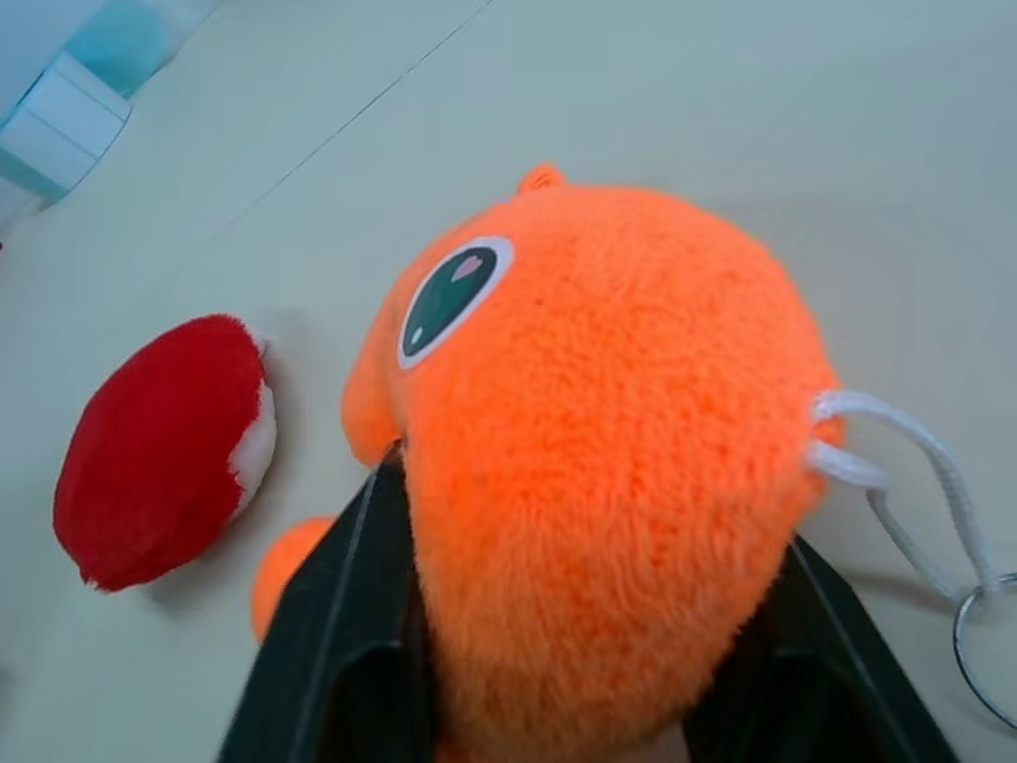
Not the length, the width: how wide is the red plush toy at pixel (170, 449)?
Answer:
About 2.6 in.
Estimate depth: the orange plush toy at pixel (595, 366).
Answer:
About 2.4 in.
